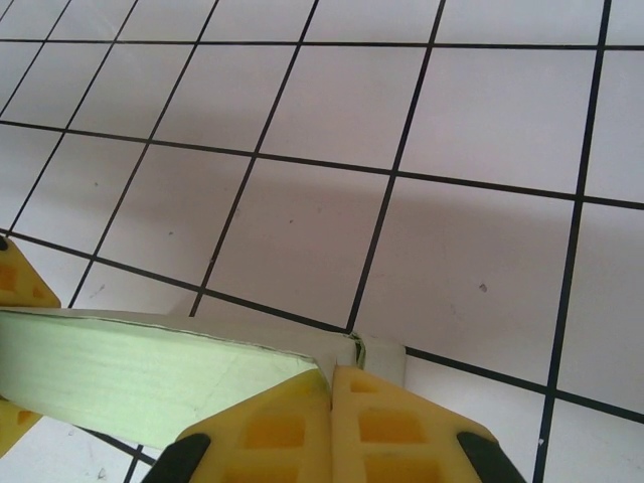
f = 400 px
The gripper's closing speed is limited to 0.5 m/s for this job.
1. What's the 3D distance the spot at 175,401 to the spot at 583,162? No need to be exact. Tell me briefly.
approx 9 inches
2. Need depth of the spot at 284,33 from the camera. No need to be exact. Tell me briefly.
Depth: 12 inches.
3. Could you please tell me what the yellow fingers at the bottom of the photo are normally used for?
They are normally used for gripping and holding objects.
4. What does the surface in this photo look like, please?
White with a black grid
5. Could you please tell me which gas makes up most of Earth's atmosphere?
Nitrogen makes up most of Earth's atmosphere.
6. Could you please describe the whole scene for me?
A pale, box-like object with a light green side lies at the lower left, next to the yellow-orange fingers of a gripper. The white surface beneath it is marked with a grid of black lines and has a few small specks on it. Another pair of yellow pieces is partly visible at the left edge.
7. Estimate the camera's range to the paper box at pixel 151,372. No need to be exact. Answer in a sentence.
It's roughly 5 inches from the lens.
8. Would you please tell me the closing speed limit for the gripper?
The gripper's closing speed is limited to 0.5 m/s.
